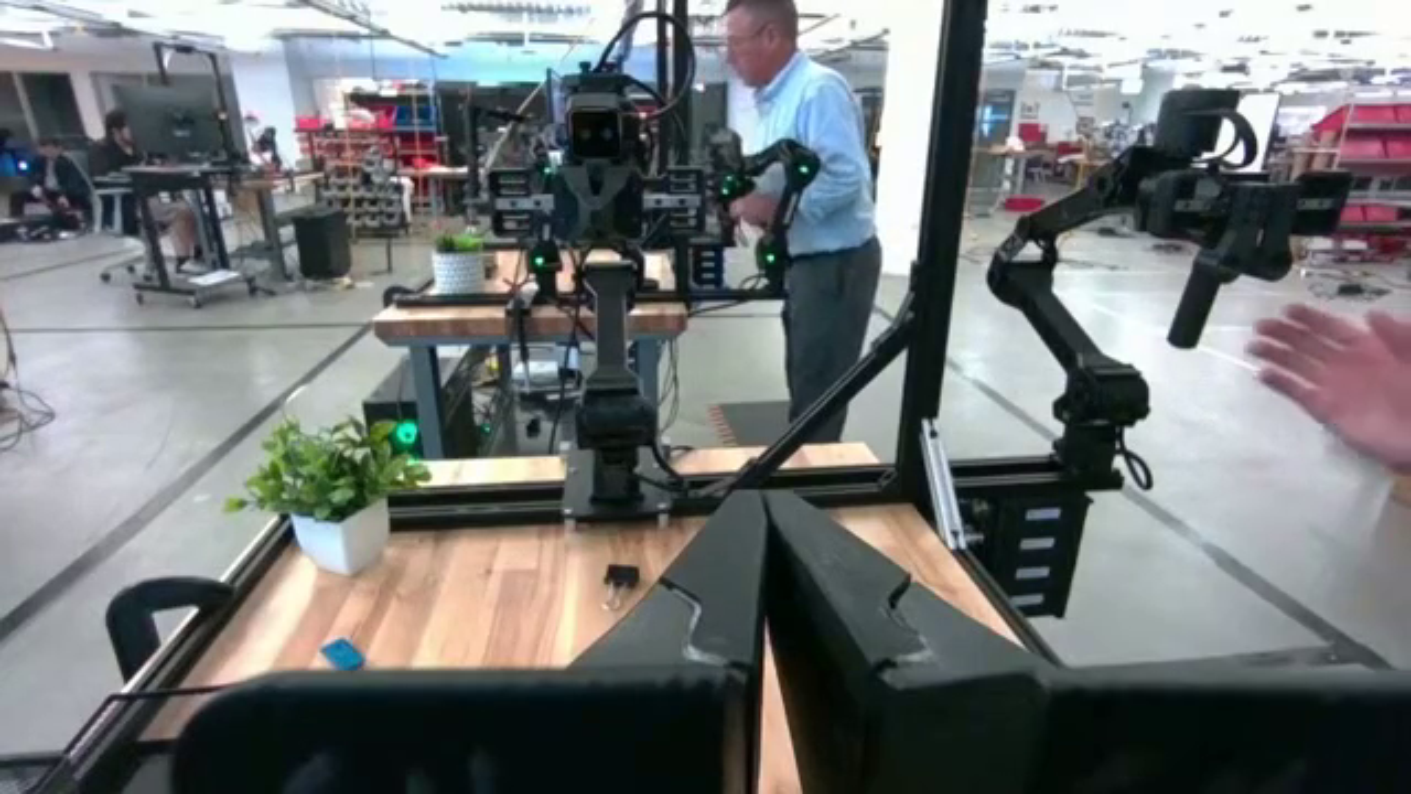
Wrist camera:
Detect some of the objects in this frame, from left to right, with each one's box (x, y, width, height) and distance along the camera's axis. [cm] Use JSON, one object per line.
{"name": "black computer monitor", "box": [112, 86, 117, 77], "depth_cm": 443.1}
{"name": "standing desk", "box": [121, 165, 135, 144], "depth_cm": 440.8}
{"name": "standing desk", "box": [143, 443, 876, 351], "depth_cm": 69.6}
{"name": "green potted plant", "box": [225, 419, 205, 157], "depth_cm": 67.4}
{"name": "standing desk", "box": [234, 172, 88, 108], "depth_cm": 466.1}
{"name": "red shelving unit", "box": [298, 124, 110, 112], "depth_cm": 491.8}
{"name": "red shelving unit", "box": [344, 84, 101, 123], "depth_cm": 475.8}
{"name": "standing desk", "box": [373, 251, 315, 210], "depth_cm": 168.2}
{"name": "standing desk", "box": [399, 165, 71, 51], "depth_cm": 478.8}
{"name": "green potted plant", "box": [432, 234, 53, 59], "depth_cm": 186.4}

